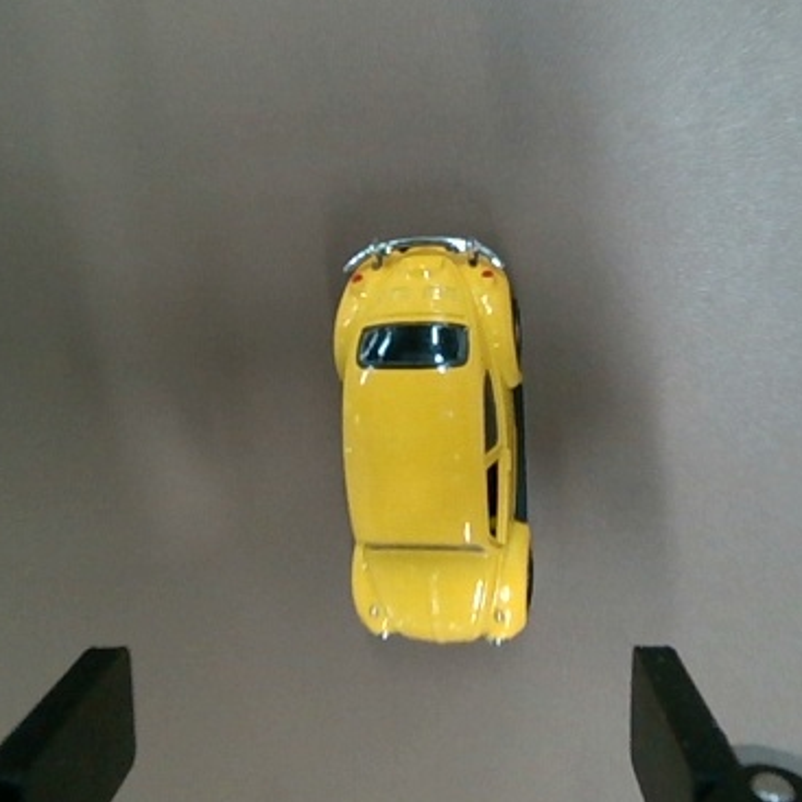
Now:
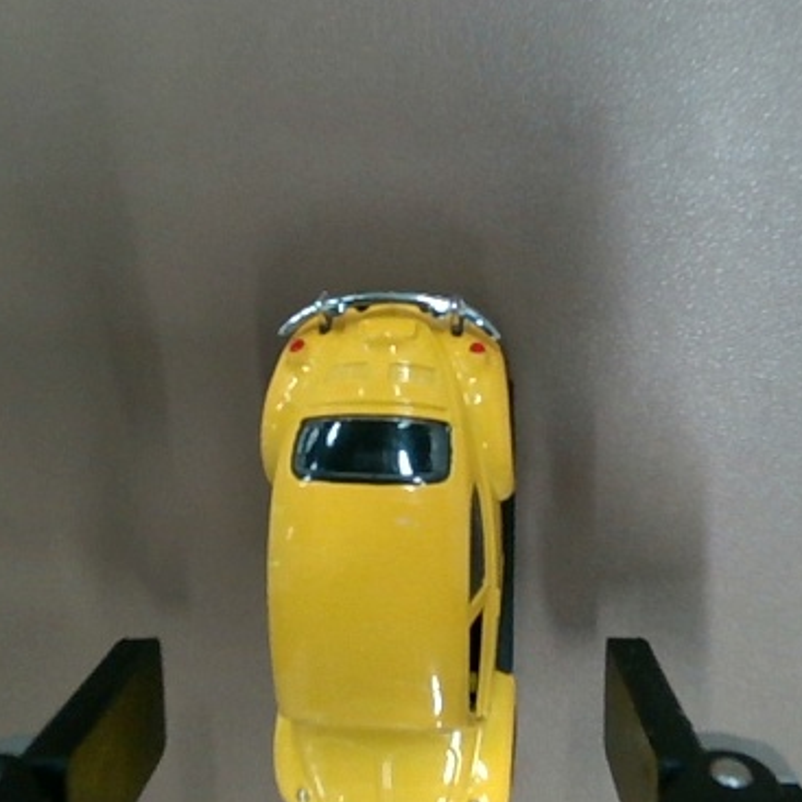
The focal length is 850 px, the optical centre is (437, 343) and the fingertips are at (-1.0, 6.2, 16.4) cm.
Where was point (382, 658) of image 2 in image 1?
[426, 500]
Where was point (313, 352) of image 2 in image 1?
[369, 283]
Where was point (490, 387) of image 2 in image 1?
[498, 301]
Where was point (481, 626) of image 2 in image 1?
[497, 473]
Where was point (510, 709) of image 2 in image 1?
[526, 548]
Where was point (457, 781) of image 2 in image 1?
[486, 595]
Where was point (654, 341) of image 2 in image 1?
[622, 266]
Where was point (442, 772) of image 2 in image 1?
[474, 591]
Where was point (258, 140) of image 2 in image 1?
[323, 131]
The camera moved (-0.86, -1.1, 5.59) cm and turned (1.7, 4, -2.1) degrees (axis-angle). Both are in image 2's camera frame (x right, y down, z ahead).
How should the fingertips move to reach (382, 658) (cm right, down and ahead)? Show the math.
Same point in image 1: (426, 500)
Lens distortion: small
Corrected for the turn = (426, 500) rotated by (-1.7, -4, 2.1) degrees = (360, 525)
Shift in y = 525 - 658 = -133 px
Pixels from centre = 525 - 343 = 182 px
Depth = (focal length × move down - pixels from centre × move ahead) / shift = (850 × (-1.1) - 182 × 5.59) / (-133) = (-935 - 1017.38) / (-133) = -1952.38 / (-133) = 14.7 cm
Right of the camera = (x - centre x) × depth / focal length = (382 - 437) × 14.7 / 850 = -1.0 cm
Down from the camera = (y - centre y) × depth / focal length = (658 - 343) × 14.7 / 850 = 5.4 cm
Offset = (right, down, depth) - fingertips = (-1.0, 5.4, 14.7) - (-1.0, 6.2, 16.4) = (0.0, -0.8, -1.7) cm
Would the fingertips close on that exact spot? yes
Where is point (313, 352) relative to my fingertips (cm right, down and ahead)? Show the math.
Same point in image 1: (369, 283)
Lens distortion: small
Corrected for the turn = (369, 283) rotated by (-1.7, -4, 2.1) degrees = (311, 304)
Shift in y = 304 - 352 = -48 px
Pixels from centre = 304 - 343 = -39 px
Depth = (focal length × move down - pixels from centre × move ahead) / shift = (850 × (-1.1) - (-39) × 5.59) / (-48) = (-935 - (-218.01)) / (-48) = -716.99 / (-48) = 14.9 cm
Right of the camera = (x - centre x) × depth / focal length = (313 - 437) × 14.9 / 850 = -2.2 cm
Down from the camera = (y - centre y) × depth / focal length = (352 - 343) × 14.9 / 850 = 0.2 cm
Offset = (right, down, depth) - fingertips = (-2.2, 0.2, 14.9) - (-1.0, 6.2, 16.4) = (-1.2, -6.0, -1.5) cm
Would the fingertips close on that exact spot? no
